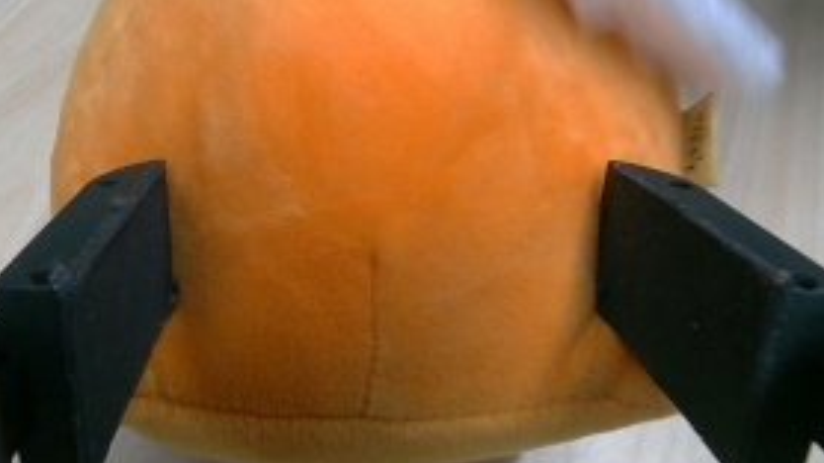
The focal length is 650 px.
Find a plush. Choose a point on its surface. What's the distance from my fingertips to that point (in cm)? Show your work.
Where the fingertips would meet: at (380, 203), depth ≈ 11.4 cm
Plush: at (342, 57), depth ≈ 8.9 cm
Forward = object depth − fingertip depth = 8.9 − 11.4 = -2.5 cm
Right of the fingertips ≈ -0.7 cm
Down from the fingertips ≈ -2.2 cm
Total distance = √(forward² + right² + down²) = √((-2.5)² + (-0.7)² + (-2.2)²) = 3.4 cm
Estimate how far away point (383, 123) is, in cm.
8.8
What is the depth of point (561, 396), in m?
0.091
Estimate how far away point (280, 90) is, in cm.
9.0
